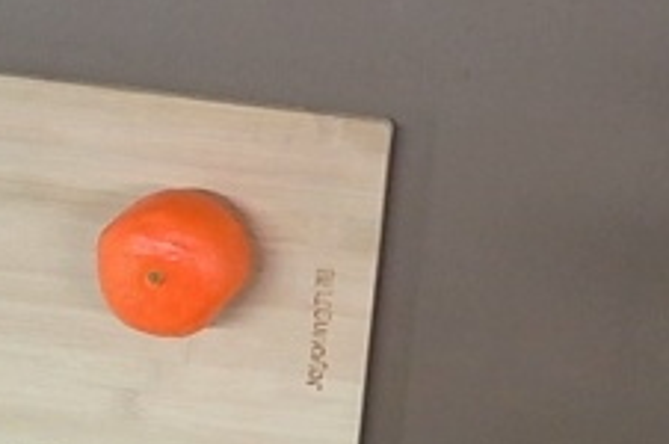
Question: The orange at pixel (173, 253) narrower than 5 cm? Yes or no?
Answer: no

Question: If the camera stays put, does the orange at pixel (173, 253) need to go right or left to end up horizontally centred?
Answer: right

